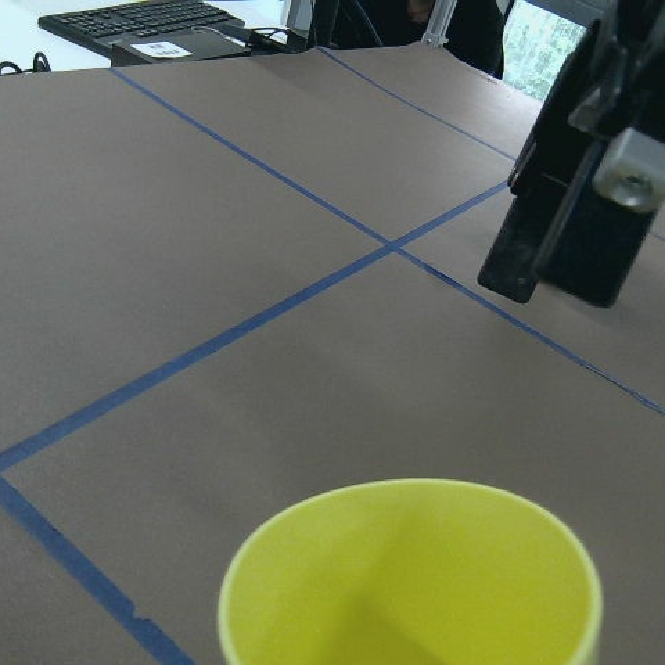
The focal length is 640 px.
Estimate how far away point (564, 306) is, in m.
0.618
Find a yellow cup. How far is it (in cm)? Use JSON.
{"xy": [423, 571], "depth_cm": 16.1}
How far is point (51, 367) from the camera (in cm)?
36.7
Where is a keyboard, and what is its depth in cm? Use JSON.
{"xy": [93, 28], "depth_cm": 99.7}
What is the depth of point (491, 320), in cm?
55.8
